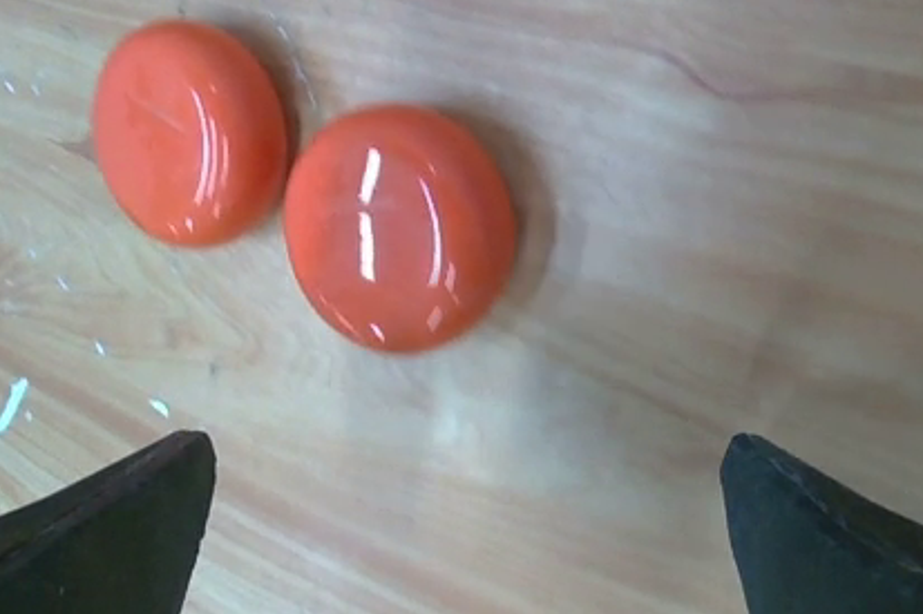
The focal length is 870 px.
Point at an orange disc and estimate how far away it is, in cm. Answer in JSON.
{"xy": [188, 121], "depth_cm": 17.8}
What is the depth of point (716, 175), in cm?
15.2
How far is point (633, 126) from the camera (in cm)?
15.7
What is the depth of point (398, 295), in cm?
16.4
